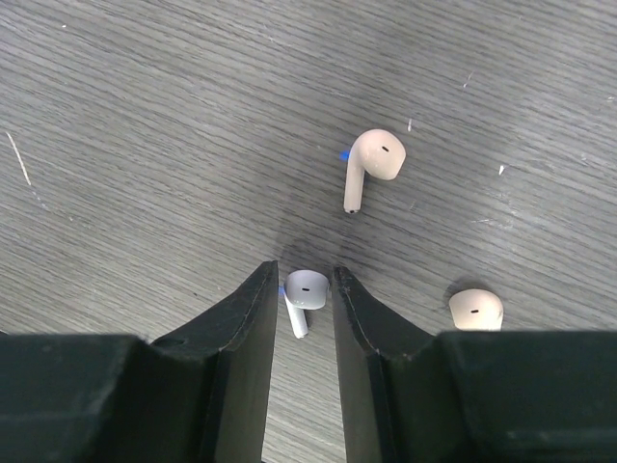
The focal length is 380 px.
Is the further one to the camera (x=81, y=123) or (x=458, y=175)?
(x=81, y=123)

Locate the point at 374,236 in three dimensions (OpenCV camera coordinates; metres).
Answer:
(0.024, 0.002, 0.143)

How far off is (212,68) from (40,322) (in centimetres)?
15.7

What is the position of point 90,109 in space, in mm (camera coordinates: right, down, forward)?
(-90, -50, 153)

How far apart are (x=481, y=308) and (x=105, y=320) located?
16.8 centimetres

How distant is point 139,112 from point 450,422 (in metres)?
0.154

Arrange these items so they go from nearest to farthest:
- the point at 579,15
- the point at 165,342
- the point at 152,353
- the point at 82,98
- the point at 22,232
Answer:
the point at 152,353, the point at 165,342, the point at 579,15, the point at 82,98, the point at 22,232

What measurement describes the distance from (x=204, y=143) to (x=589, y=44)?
0.132 metres

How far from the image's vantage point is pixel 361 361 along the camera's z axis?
65 millimetres

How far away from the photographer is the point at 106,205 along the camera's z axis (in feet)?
0.538

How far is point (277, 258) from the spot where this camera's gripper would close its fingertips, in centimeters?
1.4

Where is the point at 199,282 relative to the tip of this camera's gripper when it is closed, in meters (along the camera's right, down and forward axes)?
(-0.046, 0.004, 0.016)

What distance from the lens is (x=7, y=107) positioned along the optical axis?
0.526ft

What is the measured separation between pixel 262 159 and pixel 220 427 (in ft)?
0.331

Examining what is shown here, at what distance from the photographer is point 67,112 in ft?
0.509

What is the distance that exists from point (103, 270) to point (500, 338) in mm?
181

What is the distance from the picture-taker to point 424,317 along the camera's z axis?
0.486 feet

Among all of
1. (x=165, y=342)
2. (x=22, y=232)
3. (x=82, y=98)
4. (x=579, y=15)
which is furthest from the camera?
(x=22, y=232)

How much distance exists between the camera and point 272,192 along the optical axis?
147 millimetres

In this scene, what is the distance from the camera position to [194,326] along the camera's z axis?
0.085 m

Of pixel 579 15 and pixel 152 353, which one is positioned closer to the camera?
pixel 152 353

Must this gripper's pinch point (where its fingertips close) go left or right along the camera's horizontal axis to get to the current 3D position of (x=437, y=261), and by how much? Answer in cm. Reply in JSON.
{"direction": "right", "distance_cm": 5.0}

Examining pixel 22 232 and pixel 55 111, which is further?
pixel 22 232

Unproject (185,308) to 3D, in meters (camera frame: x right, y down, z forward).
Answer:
(-0.056, 0.035, 0.171)

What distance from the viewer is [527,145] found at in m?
0.124

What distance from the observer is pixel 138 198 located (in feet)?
0.524

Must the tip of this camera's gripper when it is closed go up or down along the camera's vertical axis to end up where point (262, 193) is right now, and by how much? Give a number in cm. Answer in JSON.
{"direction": "up", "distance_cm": 3.3}
